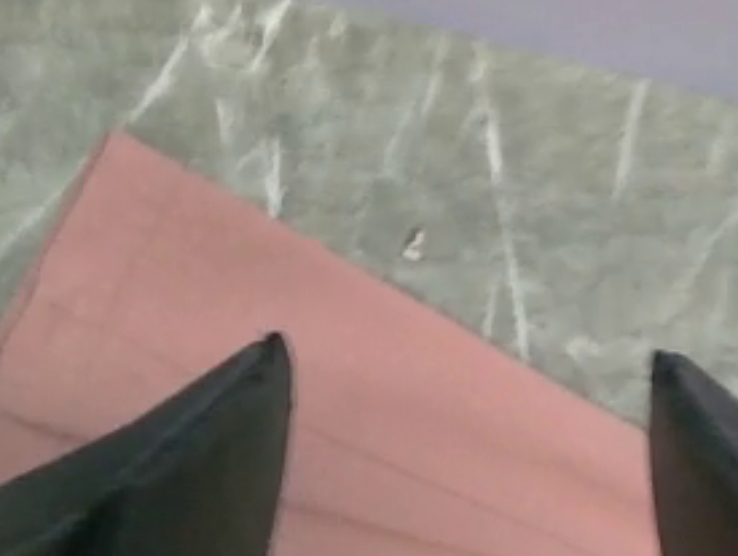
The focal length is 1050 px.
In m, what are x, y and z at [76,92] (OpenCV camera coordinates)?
(-0.094, -0.060, 0.353)

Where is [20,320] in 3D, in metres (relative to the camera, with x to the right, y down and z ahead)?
(-0.105, 0.013, 0.335)

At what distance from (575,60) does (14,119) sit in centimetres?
23.8

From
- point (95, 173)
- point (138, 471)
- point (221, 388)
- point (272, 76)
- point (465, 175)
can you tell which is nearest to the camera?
point (138, 471)

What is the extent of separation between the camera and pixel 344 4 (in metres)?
0.41

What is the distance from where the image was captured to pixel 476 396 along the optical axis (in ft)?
1.33

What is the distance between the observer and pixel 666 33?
0.43 m

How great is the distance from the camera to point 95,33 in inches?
14.13

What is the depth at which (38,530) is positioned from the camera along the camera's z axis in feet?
0.28

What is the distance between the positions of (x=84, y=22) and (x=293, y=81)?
75mm

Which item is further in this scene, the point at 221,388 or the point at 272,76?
the point at 272,76

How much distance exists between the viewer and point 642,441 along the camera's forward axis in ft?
1.46

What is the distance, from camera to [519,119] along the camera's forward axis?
440mm

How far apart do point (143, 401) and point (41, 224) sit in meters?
0.06

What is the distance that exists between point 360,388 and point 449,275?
6.2 centimetres

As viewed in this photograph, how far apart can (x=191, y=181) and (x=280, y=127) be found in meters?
0.04

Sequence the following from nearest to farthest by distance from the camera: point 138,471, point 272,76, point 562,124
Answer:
point 138,471 → point 272,76 → point 562,124

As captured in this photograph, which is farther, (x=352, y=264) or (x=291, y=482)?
(x=352, y=264)

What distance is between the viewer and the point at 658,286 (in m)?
0.47

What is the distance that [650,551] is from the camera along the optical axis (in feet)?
1.42

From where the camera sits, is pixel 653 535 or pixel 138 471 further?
pixel 653 535

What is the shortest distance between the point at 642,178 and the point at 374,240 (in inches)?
5.72

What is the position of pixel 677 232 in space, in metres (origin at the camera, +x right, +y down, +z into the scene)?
(0.144, -0.021, 0.476)
